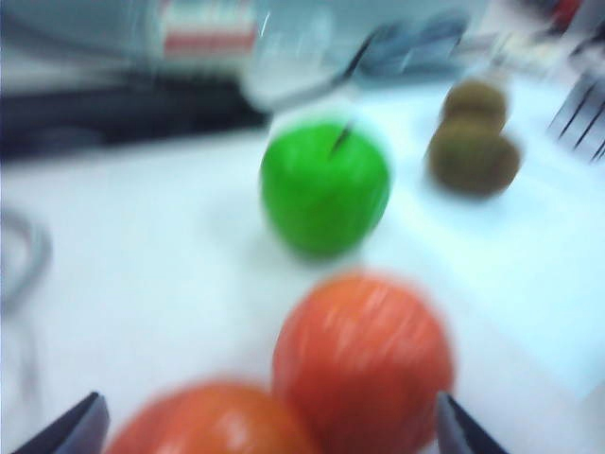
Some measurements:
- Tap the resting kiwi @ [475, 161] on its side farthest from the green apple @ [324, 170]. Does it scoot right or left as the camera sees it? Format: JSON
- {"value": "left"}
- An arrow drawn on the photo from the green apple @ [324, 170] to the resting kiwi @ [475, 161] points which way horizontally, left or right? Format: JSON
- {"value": "right"}
